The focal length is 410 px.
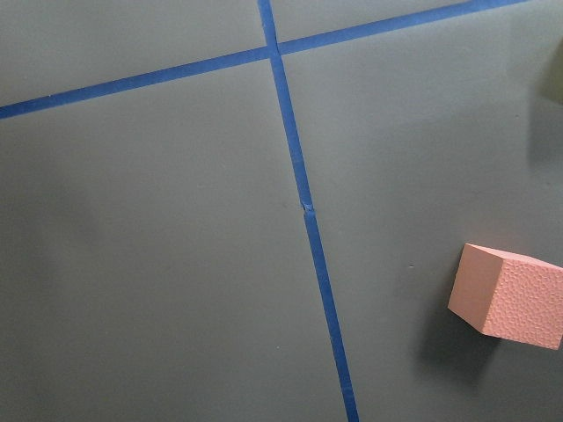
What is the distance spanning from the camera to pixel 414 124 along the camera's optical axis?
345mm

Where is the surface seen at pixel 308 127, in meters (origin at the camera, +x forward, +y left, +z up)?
(0.344, -0.022, 0.072)

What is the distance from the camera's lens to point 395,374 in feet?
1.198

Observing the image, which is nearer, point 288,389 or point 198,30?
point 198,30

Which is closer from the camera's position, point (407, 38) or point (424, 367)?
point (407, 38)

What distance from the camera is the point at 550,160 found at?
1.145ft

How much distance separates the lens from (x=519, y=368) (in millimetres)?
366

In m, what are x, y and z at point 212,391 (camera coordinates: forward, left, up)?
(0.364, 0.062, -0.159)

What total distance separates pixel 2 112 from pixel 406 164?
1.121 ft

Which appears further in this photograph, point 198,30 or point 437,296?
point 437,296

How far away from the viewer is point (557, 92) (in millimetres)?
344

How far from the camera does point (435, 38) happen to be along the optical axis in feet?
1.109

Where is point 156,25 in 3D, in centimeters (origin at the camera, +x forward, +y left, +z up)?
(33.4, 10.3, 15.3)

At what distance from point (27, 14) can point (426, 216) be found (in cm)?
37.1

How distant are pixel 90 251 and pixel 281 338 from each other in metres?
0.181

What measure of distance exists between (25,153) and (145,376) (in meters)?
0.218

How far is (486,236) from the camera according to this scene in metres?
0.355

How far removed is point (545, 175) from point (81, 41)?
406 mm

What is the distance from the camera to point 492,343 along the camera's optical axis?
1.193 ft

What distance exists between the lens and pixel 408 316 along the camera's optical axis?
14.18 inches

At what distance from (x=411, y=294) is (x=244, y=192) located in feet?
0.557
